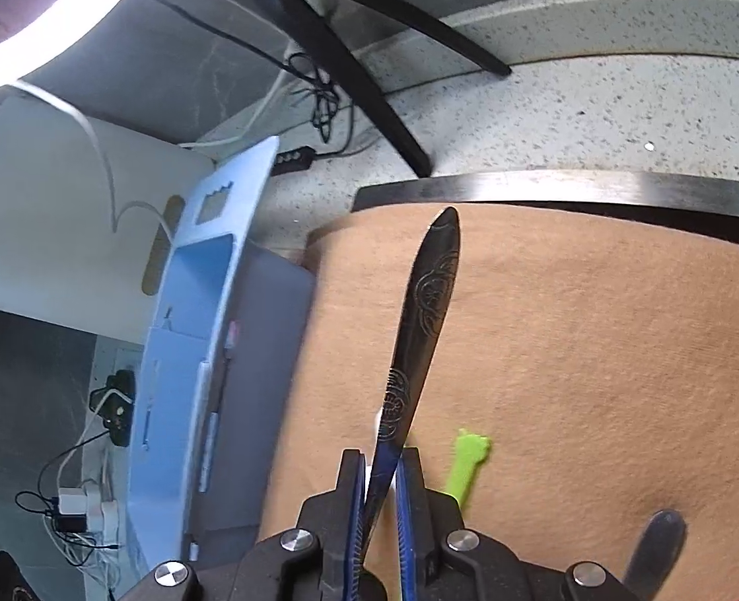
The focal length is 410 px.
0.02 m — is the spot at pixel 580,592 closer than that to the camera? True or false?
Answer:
False
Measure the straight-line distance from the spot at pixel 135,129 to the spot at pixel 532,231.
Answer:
About 0.554 m
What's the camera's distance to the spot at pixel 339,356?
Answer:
About 0.214 m
